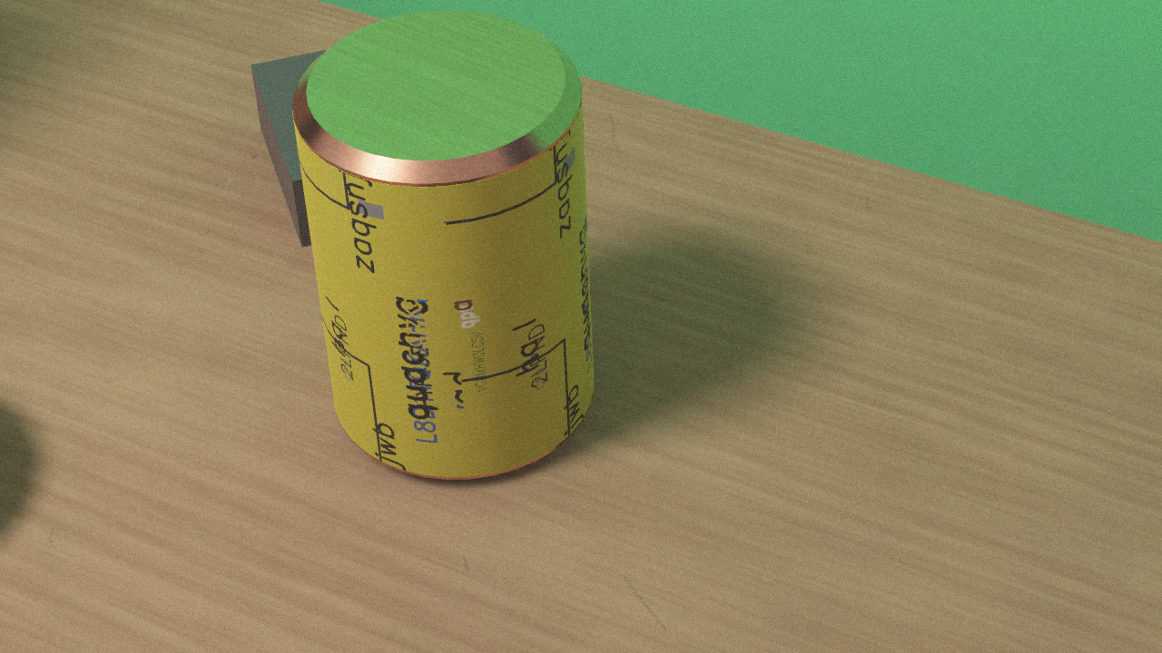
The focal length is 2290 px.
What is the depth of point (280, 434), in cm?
64.6
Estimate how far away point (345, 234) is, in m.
0.58
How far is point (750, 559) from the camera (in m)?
0.60
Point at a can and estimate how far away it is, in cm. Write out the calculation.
Position in the image: (449, 239)
Edges: (312, 250), (587, 239)
Size in the image = √((587 - 312)² + (250 - 239)²) = 275 px
Physical size ≈ 7.2 cm
Distance = focal length · physical size / size in the image = 2290 · 7.2 / 275 = 60.0 cm
